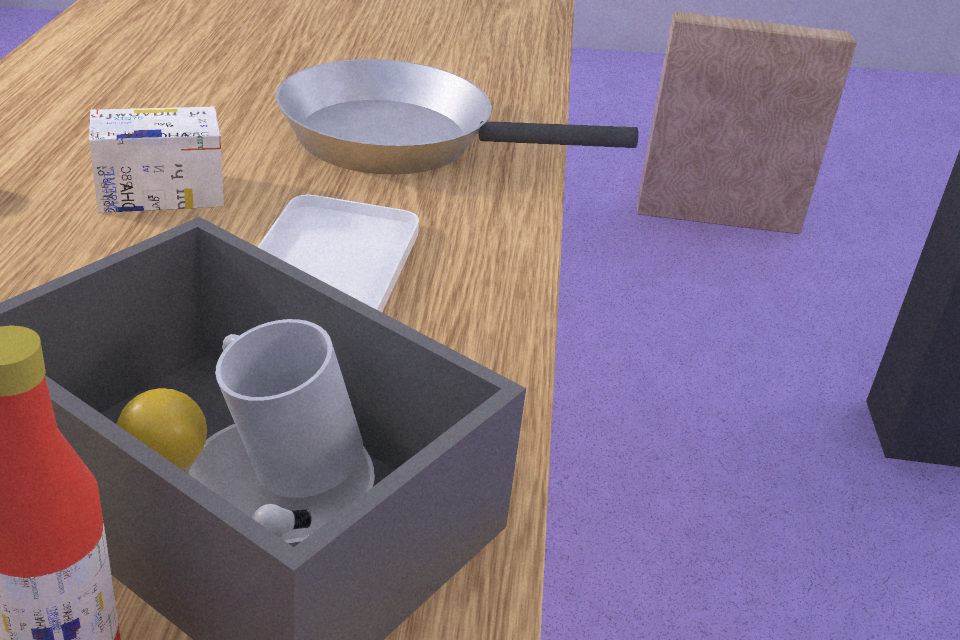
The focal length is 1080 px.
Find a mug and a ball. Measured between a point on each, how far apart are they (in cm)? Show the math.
Mug: at (296, 422), depth ~ 65.9 cm
Ball: at (167, 424), depth ~ 67.2 cm
Difference in the image plane ~ 8.3 cm
Depth difference = 67.2 - 65.9 = 1.3 cm
Distance = sqrt(difference in the image plane**2 + depth difference**2) = sqrt(8.3**2 + 1.3**2) = 8.4 cm
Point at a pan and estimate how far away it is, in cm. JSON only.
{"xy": [408, 117], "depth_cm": 126.8}
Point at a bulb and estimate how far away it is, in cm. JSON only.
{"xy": [282, 519], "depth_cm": 65.7}
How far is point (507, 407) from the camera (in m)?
0.656
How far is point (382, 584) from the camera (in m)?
0.615
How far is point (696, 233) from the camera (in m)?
2.606
